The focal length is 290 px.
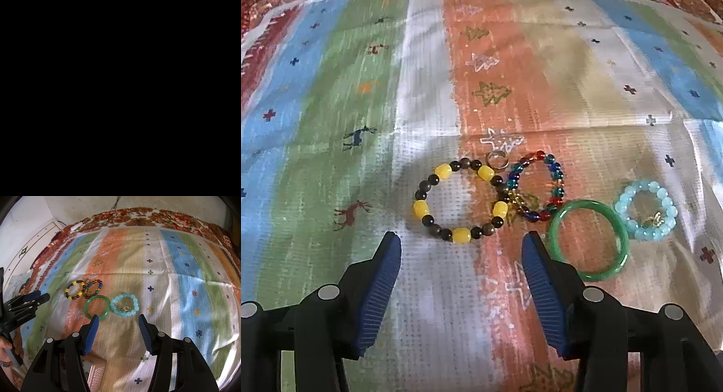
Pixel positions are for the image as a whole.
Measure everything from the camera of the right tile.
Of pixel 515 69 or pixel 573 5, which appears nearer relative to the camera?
pixel 515 69

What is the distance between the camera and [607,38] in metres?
0.392

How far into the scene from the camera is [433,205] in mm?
237

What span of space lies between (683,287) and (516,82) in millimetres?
285

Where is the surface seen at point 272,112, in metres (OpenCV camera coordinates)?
(-0.257, -0.097, 0.275)

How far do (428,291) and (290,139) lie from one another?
217mm

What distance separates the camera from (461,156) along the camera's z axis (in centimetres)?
26.4

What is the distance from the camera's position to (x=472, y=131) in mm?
280

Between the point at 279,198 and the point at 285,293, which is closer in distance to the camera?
the point at 285,293

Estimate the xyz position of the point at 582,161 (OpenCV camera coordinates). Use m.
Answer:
(0.101, -0.033, 0.273)

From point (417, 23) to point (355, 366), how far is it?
0.439 metres

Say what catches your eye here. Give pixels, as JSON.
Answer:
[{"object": "multicoloured bracelet", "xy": [534, 193]}, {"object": "small metal ring", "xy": [496, 160]}, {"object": "yellow-and-dark bracelet", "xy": [461, 200]}]

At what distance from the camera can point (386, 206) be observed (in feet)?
0.760

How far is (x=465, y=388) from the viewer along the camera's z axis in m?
0.169

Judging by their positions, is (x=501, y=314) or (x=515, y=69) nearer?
(x=501, y=314)

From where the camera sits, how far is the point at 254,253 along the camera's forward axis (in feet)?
0.639

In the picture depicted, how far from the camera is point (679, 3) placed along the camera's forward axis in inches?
23.21

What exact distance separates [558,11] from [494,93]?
27.3cm
